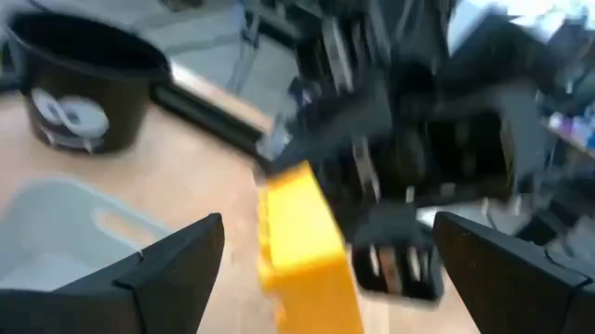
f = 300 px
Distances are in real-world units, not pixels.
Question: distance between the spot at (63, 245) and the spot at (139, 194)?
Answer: 10.1 centimeters

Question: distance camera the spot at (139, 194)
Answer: 33.9 centimeters

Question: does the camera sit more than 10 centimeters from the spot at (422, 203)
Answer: yes

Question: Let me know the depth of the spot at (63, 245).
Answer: 24.4 centimeters

